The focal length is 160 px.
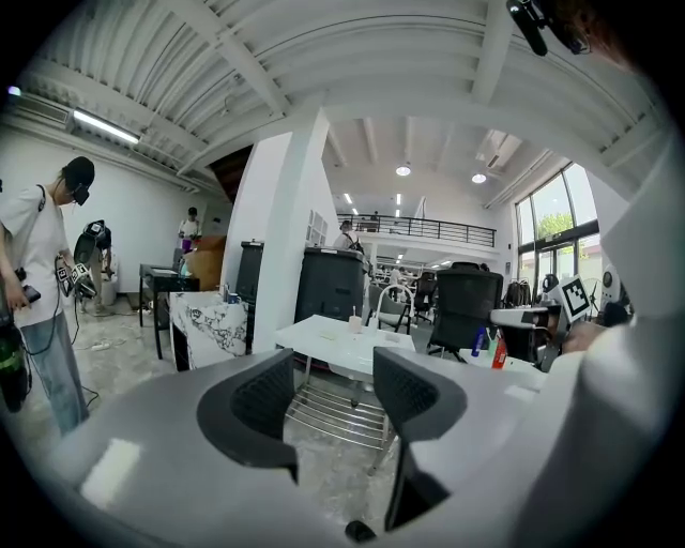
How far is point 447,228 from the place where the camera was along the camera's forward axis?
20.508ft

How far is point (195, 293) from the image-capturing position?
1.125 m

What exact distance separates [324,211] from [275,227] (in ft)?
7.904

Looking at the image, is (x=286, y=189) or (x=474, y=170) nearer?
(x=286, y=189)

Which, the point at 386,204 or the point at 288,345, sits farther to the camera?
the point at 386,204

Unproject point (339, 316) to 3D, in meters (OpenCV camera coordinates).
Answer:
(0.002, 0.364, 1.264)

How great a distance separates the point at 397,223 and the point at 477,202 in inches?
156.17

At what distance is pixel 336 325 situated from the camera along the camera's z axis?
1.069m

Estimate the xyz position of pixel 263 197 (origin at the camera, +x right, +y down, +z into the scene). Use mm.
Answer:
(-977, -953, 1871)

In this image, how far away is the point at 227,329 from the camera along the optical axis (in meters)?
0.981

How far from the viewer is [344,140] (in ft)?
17.404

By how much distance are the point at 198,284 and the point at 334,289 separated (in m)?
1.509

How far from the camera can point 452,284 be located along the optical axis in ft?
3.478

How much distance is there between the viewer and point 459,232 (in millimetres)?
6081

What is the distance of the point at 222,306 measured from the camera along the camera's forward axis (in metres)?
0.935

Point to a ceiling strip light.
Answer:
(105, 125)

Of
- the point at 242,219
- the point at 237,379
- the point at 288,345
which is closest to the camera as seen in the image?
the point at 237,379

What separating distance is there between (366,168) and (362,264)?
6916mm
